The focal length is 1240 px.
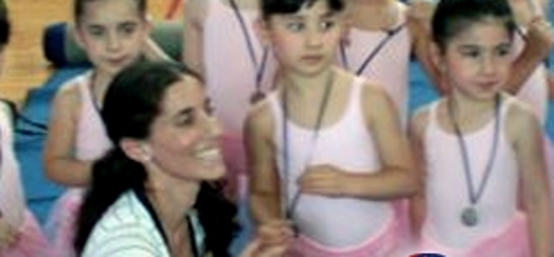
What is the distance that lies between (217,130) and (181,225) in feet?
0.68

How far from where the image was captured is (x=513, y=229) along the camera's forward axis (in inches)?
114

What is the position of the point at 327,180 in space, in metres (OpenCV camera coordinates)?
(0.11, 0.12, 2.83)

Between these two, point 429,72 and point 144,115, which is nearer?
point 144,115

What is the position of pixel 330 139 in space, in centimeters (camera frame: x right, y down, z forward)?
(13, 2, 289)

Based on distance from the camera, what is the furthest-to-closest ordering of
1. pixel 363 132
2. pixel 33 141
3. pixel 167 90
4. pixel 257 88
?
1. pixel 33 141
2. pixel 257 88
3. pixel 363 132
4. pixel 167 90

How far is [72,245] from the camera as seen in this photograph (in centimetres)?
285

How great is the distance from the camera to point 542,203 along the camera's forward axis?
2.82 meters

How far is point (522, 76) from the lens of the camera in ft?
9.96

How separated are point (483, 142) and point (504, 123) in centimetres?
7

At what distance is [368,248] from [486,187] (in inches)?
13.2

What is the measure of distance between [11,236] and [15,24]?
591 cm

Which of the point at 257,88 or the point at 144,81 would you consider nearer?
the point at 144,81

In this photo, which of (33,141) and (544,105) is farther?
(33,141)

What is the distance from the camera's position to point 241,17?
3381 mm

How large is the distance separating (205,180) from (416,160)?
0.63 meters

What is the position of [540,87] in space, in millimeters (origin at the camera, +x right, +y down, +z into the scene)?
(688, -107, 3213)

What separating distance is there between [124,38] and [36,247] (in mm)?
576

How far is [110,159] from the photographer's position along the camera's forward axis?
2.49m

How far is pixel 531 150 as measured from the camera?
2810mm

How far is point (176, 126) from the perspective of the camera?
7.93ft

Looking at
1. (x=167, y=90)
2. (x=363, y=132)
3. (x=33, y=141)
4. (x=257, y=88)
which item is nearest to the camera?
(x=167, y=90)

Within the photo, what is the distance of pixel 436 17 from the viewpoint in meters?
2.82
